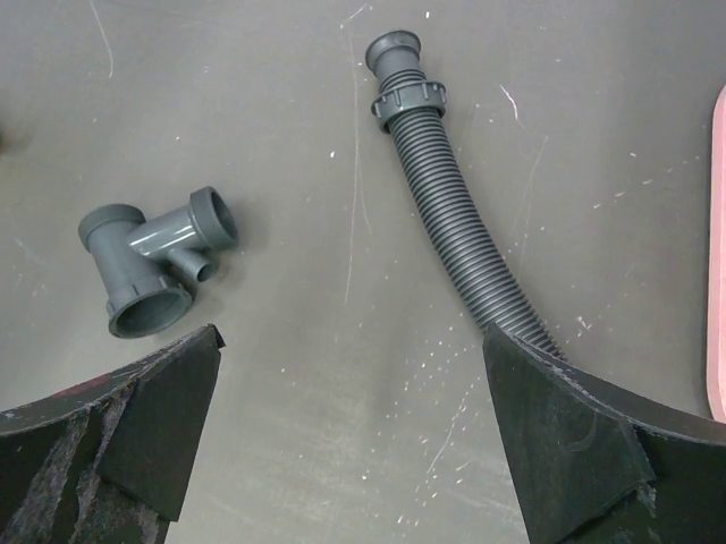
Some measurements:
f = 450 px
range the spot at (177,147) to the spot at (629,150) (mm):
443
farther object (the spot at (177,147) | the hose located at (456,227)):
spot at (177,147)
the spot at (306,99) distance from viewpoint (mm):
459
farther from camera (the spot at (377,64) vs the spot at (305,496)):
spot at (377,64)
